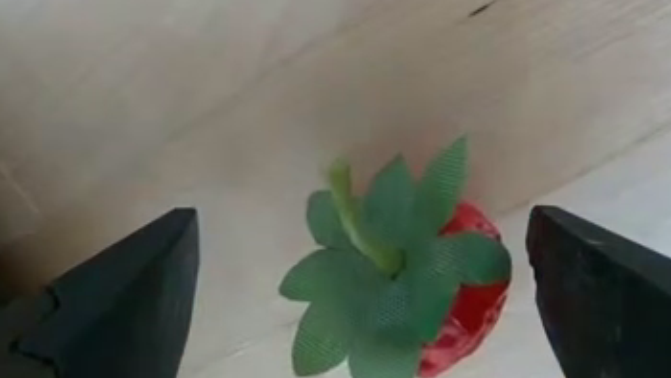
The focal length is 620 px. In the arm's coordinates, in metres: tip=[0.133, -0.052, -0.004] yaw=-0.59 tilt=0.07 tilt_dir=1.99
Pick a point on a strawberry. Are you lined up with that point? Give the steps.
Strawberry: pixel (409, 283)
Spot straight below the gripper: (346, 234)
Gap right in the image ≈ 0.010 m
Gap up in the image ≈ -0.003 m
Image right, in the arm's axes = (cos(yaw), sin(yaw)) = (cos(-0.59), sin(-0.59)) = (0.831, -0.556)
Image up, in the arm's axes = (-sin(yaw), cos(yaw)) = (0.556, 0.831)
Move = gap right · image right + gap up · image up = 0.010 · (0.831, -0.556) + (-0.003) · (0.556, 0.831) = (0.007, -0.008) m
Goal = tip + move = (0.133, -0.052) + (0.007, -0.008) = (0.140, -0.060) m
Length of the move = √(0.007² + (-0.008)²) = 0.011 m
Lined up (within 0.02 m)? 0.011 < 0.02, so yes
